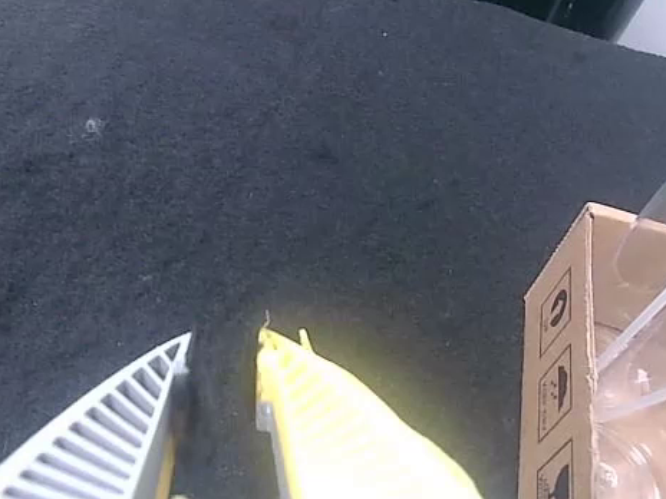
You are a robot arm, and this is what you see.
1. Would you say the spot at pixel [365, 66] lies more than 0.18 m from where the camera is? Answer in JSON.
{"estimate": true}
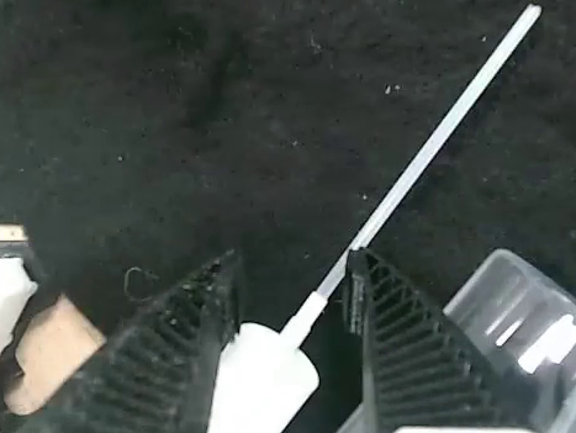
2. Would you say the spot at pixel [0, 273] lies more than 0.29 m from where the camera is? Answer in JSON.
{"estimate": false}
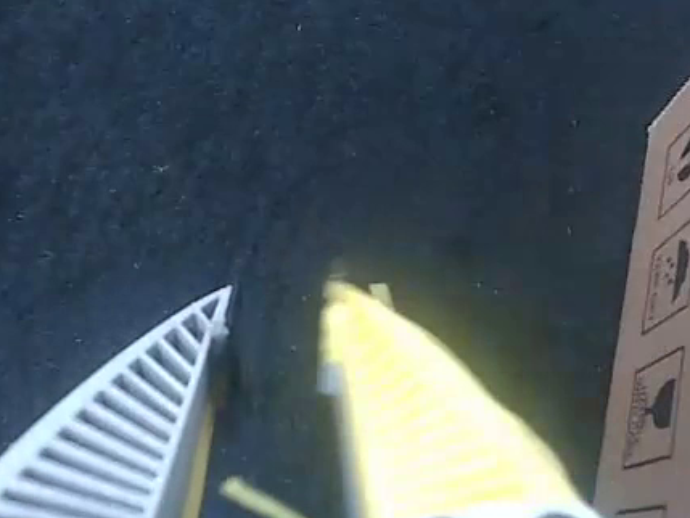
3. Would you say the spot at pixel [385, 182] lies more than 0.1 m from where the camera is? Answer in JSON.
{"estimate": true}
